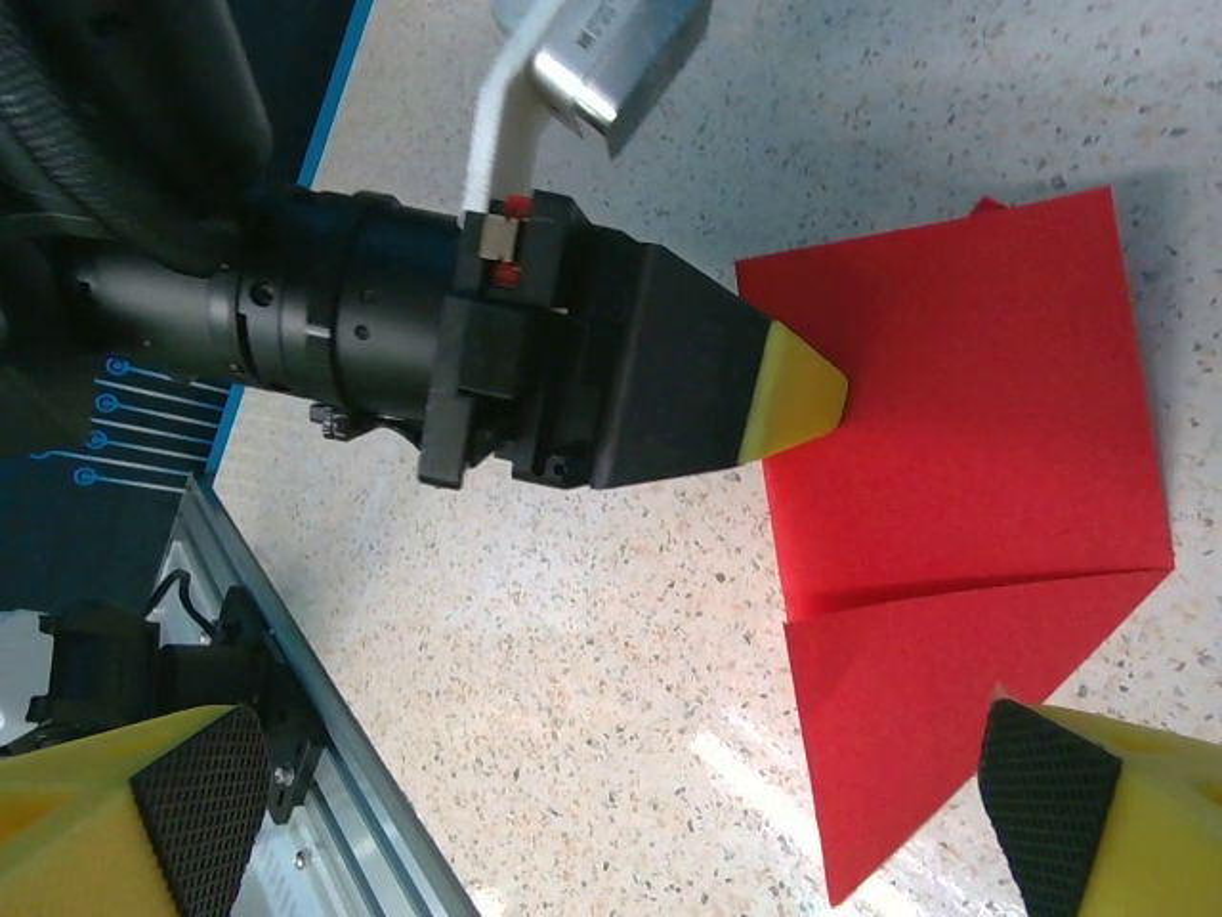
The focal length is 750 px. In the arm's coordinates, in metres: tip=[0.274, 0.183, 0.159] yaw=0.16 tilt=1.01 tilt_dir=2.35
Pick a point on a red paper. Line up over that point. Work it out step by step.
Red paper: pixel (974, 530)
Where the gripper would land: (1012, 714)
Offset right in the picture ≈ 0.003 m
Offset up in the picture ≈ 0.046 m
Picture right, in the arm's axes = (cos(yaw), sin(yaw)) = (cos(0.16), sin(0.16)) = (0.987, 0.159)
Picture up, in the arm's axes = (-sin(yaw), cos(yaw)) = (-0.159, 0.987)
Move = offset right × picture right + offset up × picture up = 0.003 × (0.987, 0.159) + 0.046 × (-0.159, 0.987) = (-0.004, 0.046) m
Goal = tip + move = (0.274, 0.183) + (-0.004, 0.046) = (0.270, 0.229) m
Distance to move = √((-0.004)² + 0.046²) = 0.046 m
Lined up before the move (within 0.02 m)? 0.046 ≥ 0.02, so no
